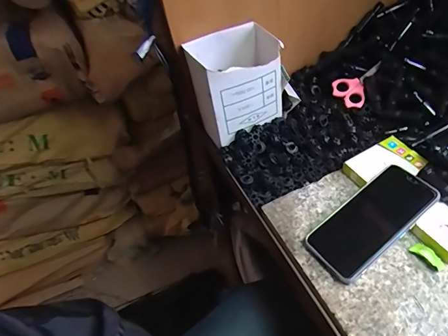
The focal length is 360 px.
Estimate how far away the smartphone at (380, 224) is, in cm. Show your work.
Edge pixels: (324, 264), (418, 177)
Physical size across the line of sight ≈ 15.0 cm
Size in pixels = √((418 − 324)² + (264 − 177)²) = 128 px
Distance from the camera = focal length × physical size ÷ size in pixels = 360 × 15.0 ÷ 128 = 42.2 cm
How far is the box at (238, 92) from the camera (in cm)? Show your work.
Edge pixels: (196, 38), (228, 145)
Physical size across the line of sight ≈ 17.0 cm
Size in pixels = √((228 − 196)² + (145 − 38)²) = 112 px
Distance from the camera = focal length × physical size ÷ size in pixels = 360 × 17.0 ÷ 112 = 54.6 cm
